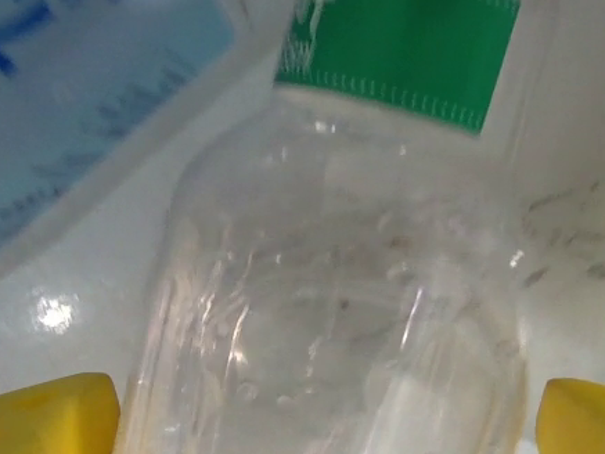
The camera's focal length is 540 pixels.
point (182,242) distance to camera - 11.9 centimeters
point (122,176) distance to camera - 11.7 centimeters
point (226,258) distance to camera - 11.9 centimeters
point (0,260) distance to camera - 11.9 centimeters
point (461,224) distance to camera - 11.8 centimeters
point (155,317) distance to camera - 12.1 centimeters
